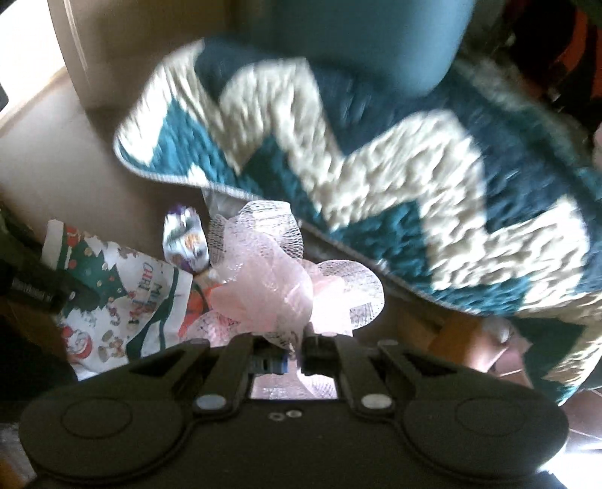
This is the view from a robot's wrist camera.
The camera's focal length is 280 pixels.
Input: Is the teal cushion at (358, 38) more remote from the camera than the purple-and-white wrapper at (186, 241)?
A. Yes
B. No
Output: B.
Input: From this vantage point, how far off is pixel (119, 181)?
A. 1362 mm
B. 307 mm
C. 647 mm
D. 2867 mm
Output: C.
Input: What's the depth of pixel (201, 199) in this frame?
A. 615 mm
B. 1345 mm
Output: A.
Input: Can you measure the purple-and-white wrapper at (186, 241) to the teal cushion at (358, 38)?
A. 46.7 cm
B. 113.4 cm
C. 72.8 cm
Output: A.
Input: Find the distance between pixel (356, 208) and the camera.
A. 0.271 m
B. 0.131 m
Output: A.
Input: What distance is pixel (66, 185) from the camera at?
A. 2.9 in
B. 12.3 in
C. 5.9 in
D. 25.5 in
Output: D.
